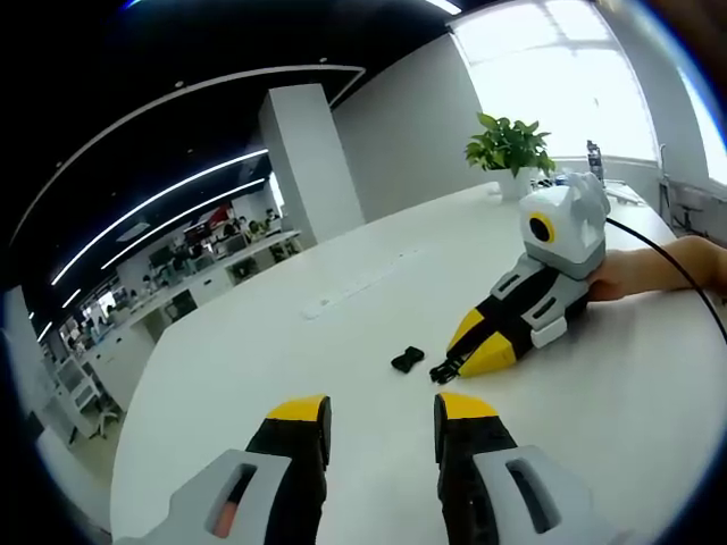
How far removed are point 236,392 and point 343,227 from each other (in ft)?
8.89

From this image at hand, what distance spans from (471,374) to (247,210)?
16.268ft

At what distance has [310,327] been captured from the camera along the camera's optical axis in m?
0.34

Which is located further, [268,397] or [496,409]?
[268,397]

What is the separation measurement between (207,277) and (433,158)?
2481 millimetres

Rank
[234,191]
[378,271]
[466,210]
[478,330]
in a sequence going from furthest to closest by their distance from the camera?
[234,191] → [466,210] → [378,271] → [478,330]

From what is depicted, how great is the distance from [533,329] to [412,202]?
9.153 feet

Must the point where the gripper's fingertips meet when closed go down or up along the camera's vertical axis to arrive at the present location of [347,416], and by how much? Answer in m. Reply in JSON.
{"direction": "down", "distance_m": 0.054}

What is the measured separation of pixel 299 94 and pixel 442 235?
2844 mm

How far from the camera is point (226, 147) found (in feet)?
9.56

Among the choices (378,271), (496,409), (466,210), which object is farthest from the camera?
(466,210)

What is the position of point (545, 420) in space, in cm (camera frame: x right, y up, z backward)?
(11.4, -8.9, -11.3)

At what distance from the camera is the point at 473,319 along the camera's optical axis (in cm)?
20.5

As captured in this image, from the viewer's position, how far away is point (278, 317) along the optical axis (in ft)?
1.34

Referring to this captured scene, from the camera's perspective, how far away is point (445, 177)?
2267 millimetres

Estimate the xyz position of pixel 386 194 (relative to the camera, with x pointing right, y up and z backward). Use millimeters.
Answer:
(151, 1189, -2954)

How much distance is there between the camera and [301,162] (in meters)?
2.33

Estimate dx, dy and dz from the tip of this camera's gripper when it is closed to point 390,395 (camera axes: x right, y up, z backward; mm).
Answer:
(15, -39, -63)

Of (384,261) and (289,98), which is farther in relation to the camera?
(289,98)

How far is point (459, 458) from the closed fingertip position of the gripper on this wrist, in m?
0.07

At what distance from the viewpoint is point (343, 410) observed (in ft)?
0.60

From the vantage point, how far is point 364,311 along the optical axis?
1.109 feet

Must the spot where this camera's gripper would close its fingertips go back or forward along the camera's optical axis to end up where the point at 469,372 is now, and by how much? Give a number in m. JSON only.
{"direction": "forward", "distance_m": 0.053}

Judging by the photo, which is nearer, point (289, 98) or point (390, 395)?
point (390, 395)

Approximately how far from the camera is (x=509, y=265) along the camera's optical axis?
332 millimetres

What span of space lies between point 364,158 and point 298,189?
1079mm

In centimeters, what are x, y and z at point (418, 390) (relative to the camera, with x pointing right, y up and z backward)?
(3.6, -8.4, -18.5)
